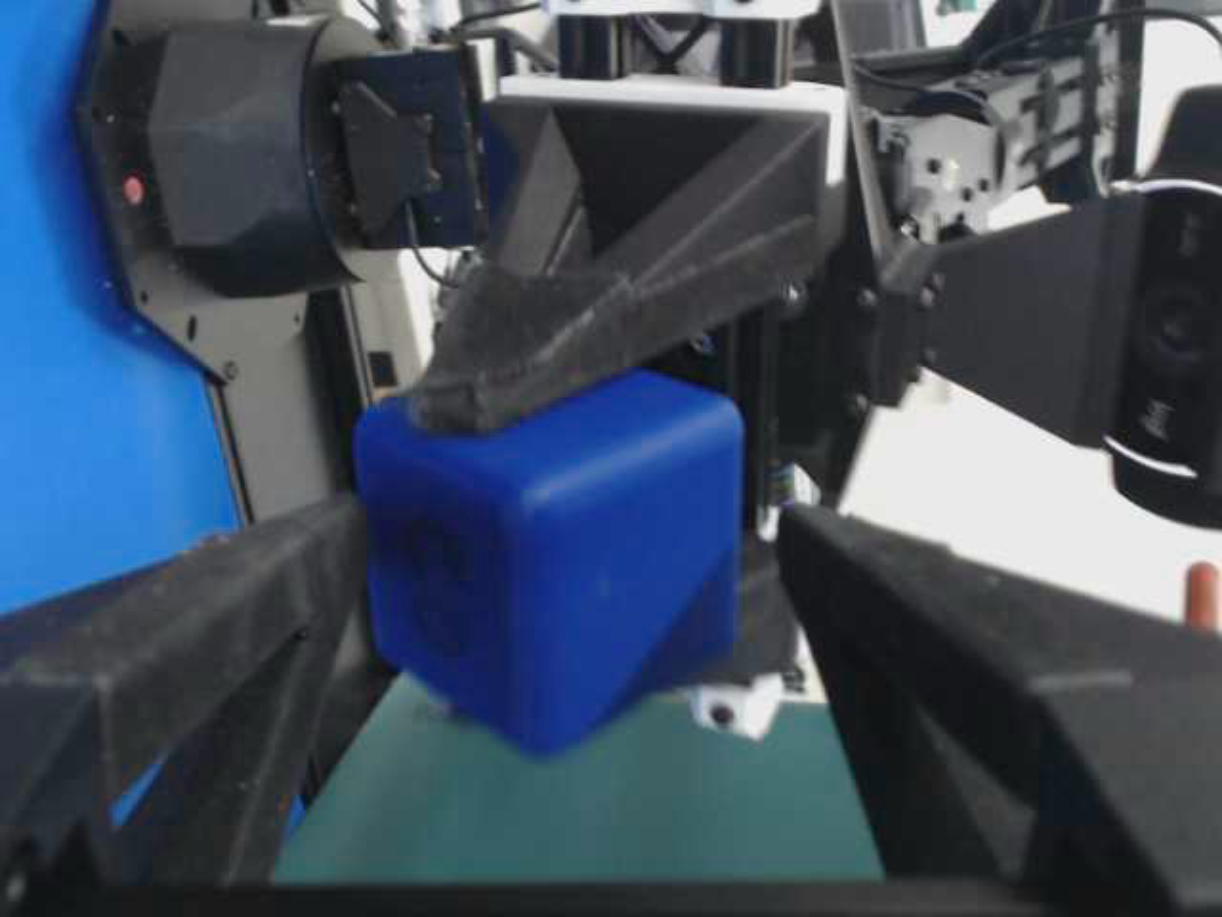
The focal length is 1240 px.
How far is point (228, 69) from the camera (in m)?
0.533
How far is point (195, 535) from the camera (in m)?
0.589
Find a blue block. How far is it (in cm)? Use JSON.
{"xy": [554, 564], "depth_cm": 14.5}
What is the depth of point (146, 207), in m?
0.529
